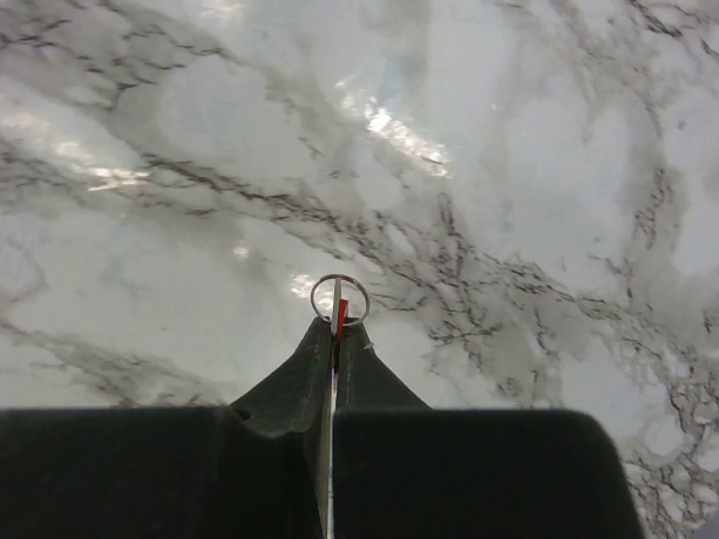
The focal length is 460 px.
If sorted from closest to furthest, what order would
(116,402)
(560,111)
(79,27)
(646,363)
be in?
(79,27), (560,111), (116,402), (646,363)

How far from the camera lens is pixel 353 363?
10.3 cm

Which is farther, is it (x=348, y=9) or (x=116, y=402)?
(x=116, y=402)

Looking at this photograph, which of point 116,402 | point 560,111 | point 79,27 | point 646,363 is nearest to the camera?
point 79,27

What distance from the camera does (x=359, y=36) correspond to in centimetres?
17.8

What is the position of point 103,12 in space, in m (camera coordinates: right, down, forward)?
(-0.094, -0.094, 0.166)

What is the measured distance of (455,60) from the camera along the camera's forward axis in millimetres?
185

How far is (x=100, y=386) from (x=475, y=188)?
20.2 centimetres

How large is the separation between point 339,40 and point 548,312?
0.533ft

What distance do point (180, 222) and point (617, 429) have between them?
0.874ft

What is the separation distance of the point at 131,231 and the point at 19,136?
5.4 cm

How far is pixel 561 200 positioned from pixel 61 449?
218 millimetres

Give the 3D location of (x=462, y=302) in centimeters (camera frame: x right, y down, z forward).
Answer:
(5.1, 1.6, 22.7)

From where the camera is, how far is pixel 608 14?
185mm

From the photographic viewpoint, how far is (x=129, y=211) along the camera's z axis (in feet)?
0.635

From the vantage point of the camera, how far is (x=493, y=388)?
248 millimetres

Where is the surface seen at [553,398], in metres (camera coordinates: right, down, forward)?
(0.108, 0.072, 0.256)

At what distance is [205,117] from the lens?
18.3 centimetres

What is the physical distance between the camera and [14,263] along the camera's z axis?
196mm

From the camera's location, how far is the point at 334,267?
8.39 inches

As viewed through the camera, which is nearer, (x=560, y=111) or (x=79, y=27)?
(x=79, y=27)

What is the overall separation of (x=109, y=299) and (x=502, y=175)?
186 mm
